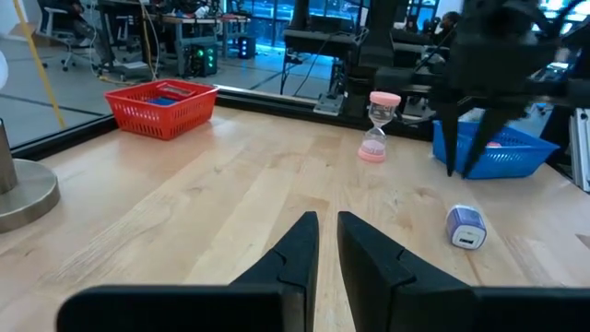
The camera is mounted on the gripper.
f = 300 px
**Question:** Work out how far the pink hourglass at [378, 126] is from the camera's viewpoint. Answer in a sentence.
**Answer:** The camera's distance to the pink hourglass at [378, 126] comes out to 0.456 m.

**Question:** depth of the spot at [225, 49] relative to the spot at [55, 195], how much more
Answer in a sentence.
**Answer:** The camera's distance to the spot at [225, 49] is greater than its distance to the spot at [55, 195] by 4.631 m.

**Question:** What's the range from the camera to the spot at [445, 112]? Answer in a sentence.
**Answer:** Looking through the camera, the spot at [445, 112] is about 0.275 m away.

